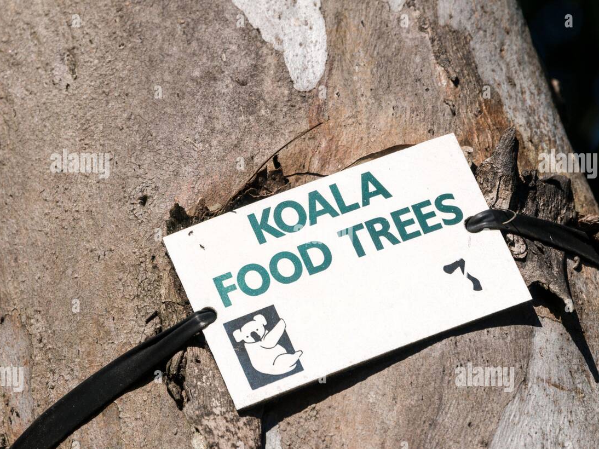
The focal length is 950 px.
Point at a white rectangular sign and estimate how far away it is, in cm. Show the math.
Pixel: (344, 270)
Edges: (193, 308), (500, 234)
Span in the image = sqrt((500 - 193)^2 + (308 - 234)^2) = 316 px
Physical span ≈ 13.5 cm
Depth = focal length * physical span / span in the image = 950 * 13.5 / 316 = 40.6 cm
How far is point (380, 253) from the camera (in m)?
0.405
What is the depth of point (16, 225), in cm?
44.0
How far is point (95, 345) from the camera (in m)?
0.413
